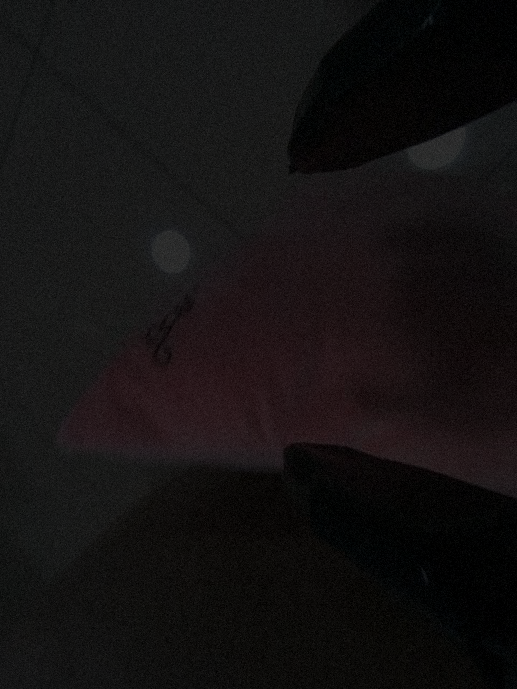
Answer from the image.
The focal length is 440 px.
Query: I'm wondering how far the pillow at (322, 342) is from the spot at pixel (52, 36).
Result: The distance is about 611 mm.
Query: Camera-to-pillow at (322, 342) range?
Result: Approximately 180 mm.
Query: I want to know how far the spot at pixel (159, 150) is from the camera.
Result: Maybe 552 mm.
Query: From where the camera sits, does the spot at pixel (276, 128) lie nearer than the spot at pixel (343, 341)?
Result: no
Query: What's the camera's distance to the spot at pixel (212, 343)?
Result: Roughly 199 mm from the viewpoint.
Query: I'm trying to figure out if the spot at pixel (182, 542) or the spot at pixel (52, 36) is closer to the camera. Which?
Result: the spot at pixel (182, 542)
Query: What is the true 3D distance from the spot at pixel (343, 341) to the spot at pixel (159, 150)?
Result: 473 mm
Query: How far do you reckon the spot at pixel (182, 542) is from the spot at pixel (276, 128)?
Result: About 431 mm.
